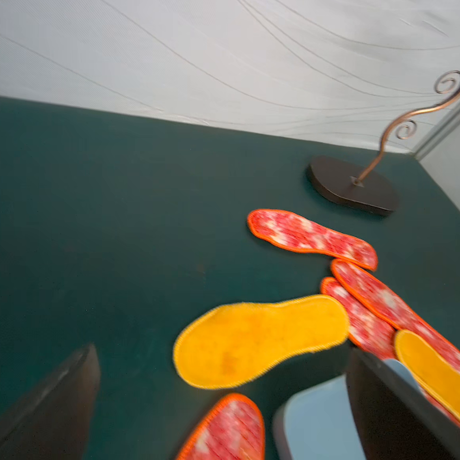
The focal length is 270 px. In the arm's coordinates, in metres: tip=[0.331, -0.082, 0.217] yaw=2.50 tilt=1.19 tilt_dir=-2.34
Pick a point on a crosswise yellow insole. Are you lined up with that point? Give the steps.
Crosswise yellow insole: at (242, 337)
Spot straight below the gripper: (153, 421)
Offset right in the picture ~ 0.089 m
Offset up in the picture ~ 0.076 m
Picture right, in the arm's axes = (cos(yaw), sin(yaw)) = (cos(2.50), sin(2.50)) = (-0.801, 0.598)
Picture up, in the arm's axes = (-sin(yaw), cos(yaw)) = (-0.598, -0.801)
Move = offset right * picture right + offset up * picture up = 0.089 * (-0.801, 0.598) + 0.076 * (-0.598, -0.801) = (-0.117, -0.008) m
New position = tip + move = (0.331, -0.082) + (-0.117, -0.008) = (0.214, -0.090) m
Distance to move = sqrt((-0.117)**2 + (-0.008)**2) = 0.117 m
Lined up (within 0.02 m)? 0.117 >= 0.02, so no
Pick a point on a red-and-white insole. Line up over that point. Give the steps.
Red-and-white insole: at (295, 234)
Spot straight below the gripper: (153, 421)
Offset right in the picture ~ 0.188 m
Offset up in the picture ~ 0.238 m
Picture right, in the arm's axes = (cos(yaw), sin(yaw)) = (cos(2.50), sin(2.50)) = (-0.801, 0.598)
Picture up, in the arm's axes = (-sin(yaw), cos(yaw)) = (-0.598, -0.801)
Move = offset right * picture right + offset up * picture up = 0.188 * (-0.801, 0.598) + 0.238 * (-0.598, -0.801) = (-0.293, -0.078) m
New position = tip + move = (0.331, -0.082) + (-0.293, -0.078) = (0.038, -0.160) m
Distance to move = sqrt((-0.293)**2 + (-0.078)**2) = 0.303 m
Lined up already (within 0.02 m)? 0.303 >= 0.02, so no
